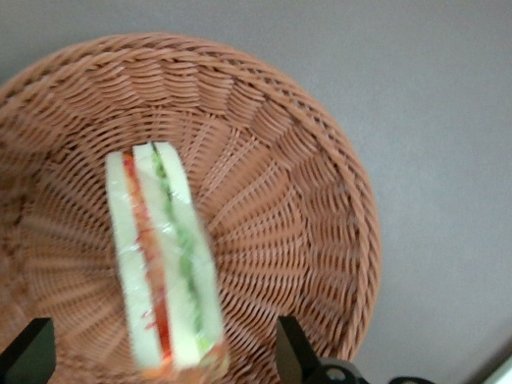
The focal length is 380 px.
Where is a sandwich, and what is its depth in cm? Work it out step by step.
Location: (166, 267)
Edge pixels: (119, 274), (212, 258)
Span in the image = √((212 − 119)² + (274 − 258)²) = 94 px
Actual span ≈ 5.0 cm
Depth = focal length × actual span ÷ span in the image = 380 × 5.0 ÷ 94 = 20.2 cm
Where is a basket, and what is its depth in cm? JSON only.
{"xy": [20, 249], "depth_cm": 28.1}
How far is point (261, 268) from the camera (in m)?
0.289
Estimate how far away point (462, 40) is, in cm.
27.3
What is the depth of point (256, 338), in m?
0.301
